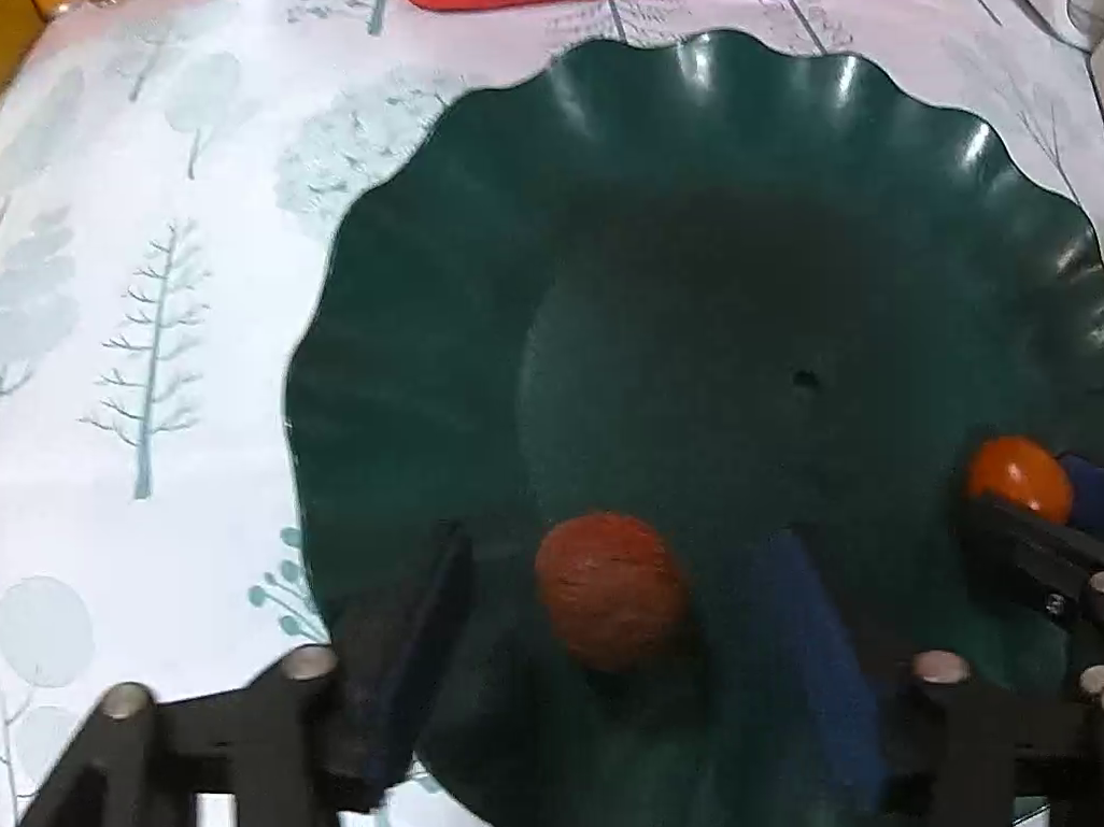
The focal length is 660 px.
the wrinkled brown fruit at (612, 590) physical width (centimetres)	3
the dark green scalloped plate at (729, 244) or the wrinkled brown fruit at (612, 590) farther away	dark green scalloped plate
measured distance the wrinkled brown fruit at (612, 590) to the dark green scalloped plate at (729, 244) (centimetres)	11
